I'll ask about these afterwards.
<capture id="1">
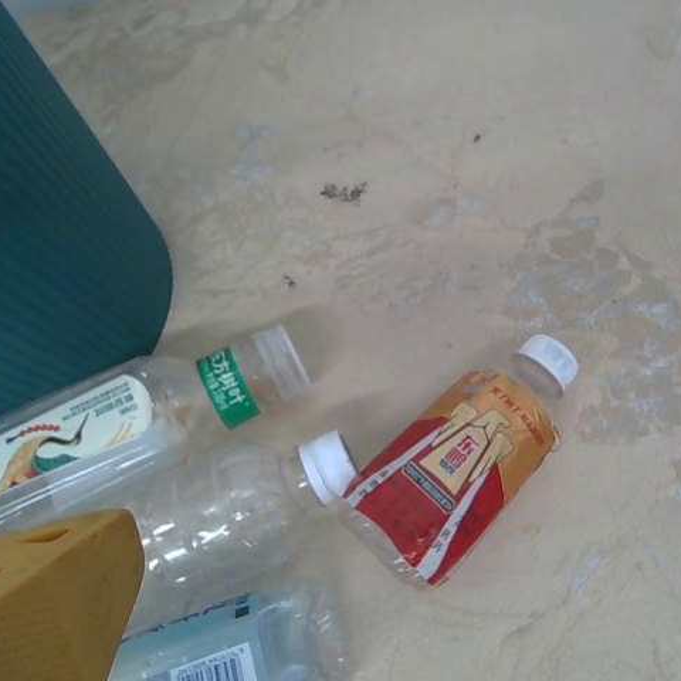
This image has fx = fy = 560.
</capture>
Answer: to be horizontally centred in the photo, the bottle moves right.
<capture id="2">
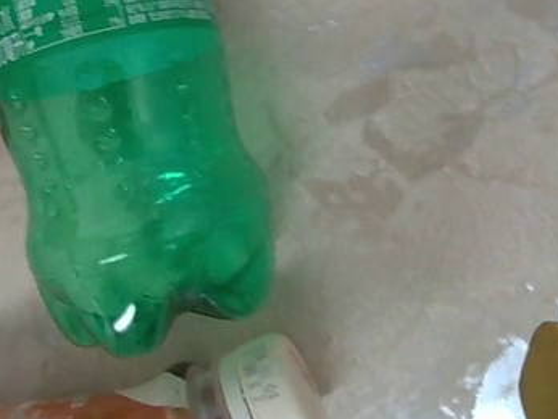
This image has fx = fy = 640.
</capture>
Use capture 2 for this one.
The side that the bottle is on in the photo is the left.
